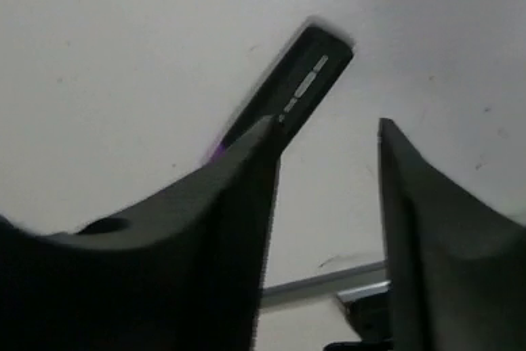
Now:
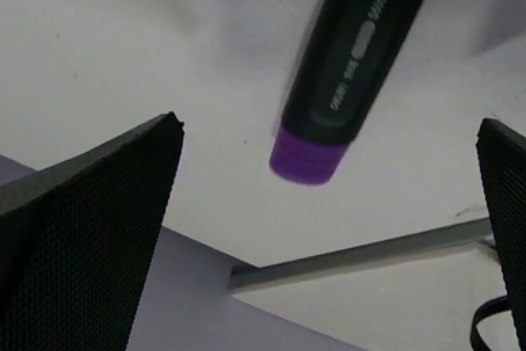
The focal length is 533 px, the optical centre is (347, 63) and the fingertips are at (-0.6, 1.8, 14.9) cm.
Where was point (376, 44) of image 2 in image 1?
[312, 88]
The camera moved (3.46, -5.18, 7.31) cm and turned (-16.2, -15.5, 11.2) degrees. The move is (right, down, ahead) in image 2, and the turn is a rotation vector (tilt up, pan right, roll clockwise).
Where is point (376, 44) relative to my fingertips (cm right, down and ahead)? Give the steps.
Match in image 1: (312, 88)
Lens distortion: small
Without the rotation = (312, 88) rotated by (16.2, 15.5, -11.2) degrees = (449, -74)
Shift in y = -74 - 44 = -118 px
Pixels from centre = -74 - 63 = -137 px
Depth = (focal length · move down - pixels from centre · move ahead) / shift = (533 · (-5.18) - (-137) · 7.31) / (-118) = (-2760.94 - (-1001.47)) / (-118) = -1759.47 / (-118) = 14.9 cm
Right of the camera = (x - centre x) · depth / focal length = (376 - 347) · 14.9 / 533 = 0.8 cm
Down from the camera = (y - centre y) · depth / focal length = (44 - 63) · 14.9 / 533 = -0.5 cm
From the fingertips = (right, down, depth) - fingertips = (0.8, -0.5, 14.9) - (-0.6, 1.8, 14.9) = (1.4, -2.3, 0.0) cm
Between the fingers? no
